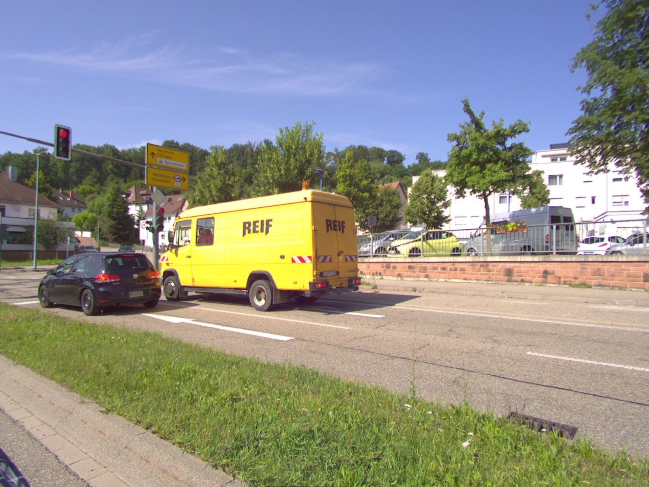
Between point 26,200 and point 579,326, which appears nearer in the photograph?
point 579,326

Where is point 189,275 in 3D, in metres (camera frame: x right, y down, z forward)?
(-3.80, 0.87, 11.21)

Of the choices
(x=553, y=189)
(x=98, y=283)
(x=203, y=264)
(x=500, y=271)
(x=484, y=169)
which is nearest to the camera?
(x=98, y=283)

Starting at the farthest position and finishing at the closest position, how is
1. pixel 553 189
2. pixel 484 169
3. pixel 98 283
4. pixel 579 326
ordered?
pixel 553 189, pixel 484 169, pixel 98 283, pixel 579 326

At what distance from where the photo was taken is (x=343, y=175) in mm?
27217

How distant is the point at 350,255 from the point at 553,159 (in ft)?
175

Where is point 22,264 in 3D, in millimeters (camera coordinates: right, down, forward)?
(-33566, 2270, 43384)

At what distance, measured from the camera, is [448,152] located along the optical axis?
1641cm

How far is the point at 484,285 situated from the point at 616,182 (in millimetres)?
45027

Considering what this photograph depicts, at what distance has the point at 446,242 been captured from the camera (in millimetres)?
18996

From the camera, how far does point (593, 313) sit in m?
8.96

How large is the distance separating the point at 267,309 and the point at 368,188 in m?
19.0

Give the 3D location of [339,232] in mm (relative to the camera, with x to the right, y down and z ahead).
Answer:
(345, -256, 9738)

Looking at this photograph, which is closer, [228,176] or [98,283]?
[98,283]

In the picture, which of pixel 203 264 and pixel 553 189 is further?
pixel 553 189

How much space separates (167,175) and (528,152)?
1605 centimetres

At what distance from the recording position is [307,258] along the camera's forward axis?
885cm

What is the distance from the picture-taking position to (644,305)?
9.87 metres

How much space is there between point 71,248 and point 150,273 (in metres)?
52.6

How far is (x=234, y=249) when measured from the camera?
10.2m

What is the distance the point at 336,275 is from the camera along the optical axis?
9387 millimetres

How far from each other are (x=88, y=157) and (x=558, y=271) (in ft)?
60.2

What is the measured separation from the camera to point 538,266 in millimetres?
13861
